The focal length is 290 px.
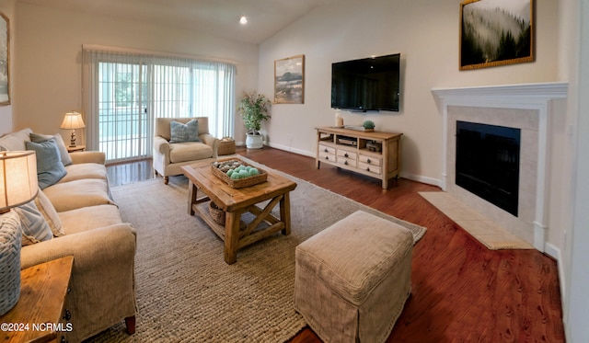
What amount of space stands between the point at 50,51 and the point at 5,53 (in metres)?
1.43

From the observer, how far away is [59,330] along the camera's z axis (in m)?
1.01

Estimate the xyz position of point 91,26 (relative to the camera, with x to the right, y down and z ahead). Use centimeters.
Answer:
(-337, -242, 483)

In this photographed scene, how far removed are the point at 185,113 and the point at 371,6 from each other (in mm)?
4034

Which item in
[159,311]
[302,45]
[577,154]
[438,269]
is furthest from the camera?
[302,45]

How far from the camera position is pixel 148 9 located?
4906 millimetres

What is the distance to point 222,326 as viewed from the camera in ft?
5.16

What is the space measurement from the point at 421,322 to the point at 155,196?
314 cm

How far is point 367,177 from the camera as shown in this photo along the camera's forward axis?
4.52 meters

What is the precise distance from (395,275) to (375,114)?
359 cm

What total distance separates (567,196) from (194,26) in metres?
6.16

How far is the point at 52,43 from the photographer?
4.57m

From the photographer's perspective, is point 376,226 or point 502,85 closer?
point 376,226

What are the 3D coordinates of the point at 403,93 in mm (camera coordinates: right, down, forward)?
(1617, -1160, 4309)

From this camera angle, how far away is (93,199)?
7.34 feet

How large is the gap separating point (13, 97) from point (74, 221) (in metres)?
3.66

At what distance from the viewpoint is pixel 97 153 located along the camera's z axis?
3479 mm

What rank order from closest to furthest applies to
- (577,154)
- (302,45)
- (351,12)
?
(577,154)
(351,12)
(302,45)

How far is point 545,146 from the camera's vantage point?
2.30 metres

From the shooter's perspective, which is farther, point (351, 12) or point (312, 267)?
point (351, 12)

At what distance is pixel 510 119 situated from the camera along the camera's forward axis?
2.69 m

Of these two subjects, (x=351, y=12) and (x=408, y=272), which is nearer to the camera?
(x=408, y=272)

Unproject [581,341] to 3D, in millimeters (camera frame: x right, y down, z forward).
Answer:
(1243, 738, 1260)
